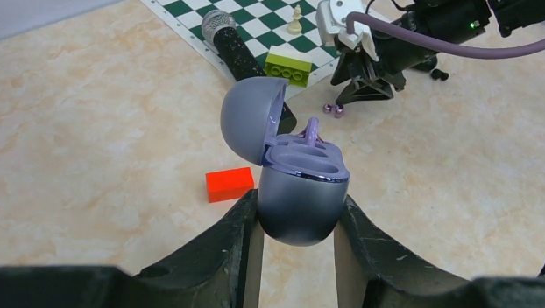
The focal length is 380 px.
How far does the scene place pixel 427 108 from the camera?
0.553 m

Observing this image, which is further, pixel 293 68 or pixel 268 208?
pixel 293 68

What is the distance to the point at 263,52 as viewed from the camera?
58.9 cm

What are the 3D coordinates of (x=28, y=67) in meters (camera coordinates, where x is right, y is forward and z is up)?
(-0.325, 0.523, 0.115)

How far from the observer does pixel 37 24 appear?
59.1cm

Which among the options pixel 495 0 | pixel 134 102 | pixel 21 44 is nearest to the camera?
pixel 495 0

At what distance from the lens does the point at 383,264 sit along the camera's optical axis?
7.7 centimetres

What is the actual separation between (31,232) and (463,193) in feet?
1.607

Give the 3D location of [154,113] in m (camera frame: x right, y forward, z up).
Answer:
(-0.150, 0.496, 0.052)

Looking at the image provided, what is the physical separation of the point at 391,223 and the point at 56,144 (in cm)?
39.9

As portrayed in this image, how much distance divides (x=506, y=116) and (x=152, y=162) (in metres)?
0.518

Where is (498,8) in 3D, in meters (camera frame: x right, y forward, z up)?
(0.219, 0.351, 0.142)

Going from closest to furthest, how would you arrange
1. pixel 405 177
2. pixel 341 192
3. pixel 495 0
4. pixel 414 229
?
pixel 341 192 < pixel 495 0 < pixel 414 229 < pixel 405 177

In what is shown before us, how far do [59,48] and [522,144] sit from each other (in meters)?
0.680

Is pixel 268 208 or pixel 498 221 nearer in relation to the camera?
pixel 268 208

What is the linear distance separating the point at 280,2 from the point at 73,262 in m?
0.525

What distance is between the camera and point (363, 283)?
0.065 metres

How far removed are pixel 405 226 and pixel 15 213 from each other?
418 mm

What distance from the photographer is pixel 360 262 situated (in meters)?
0.080

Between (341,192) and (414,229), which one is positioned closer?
(341,192)

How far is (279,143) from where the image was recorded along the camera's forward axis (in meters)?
0.115

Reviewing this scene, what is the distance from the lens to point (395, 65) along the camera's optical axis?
16.75 inches

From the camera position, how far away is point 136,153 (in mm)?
457
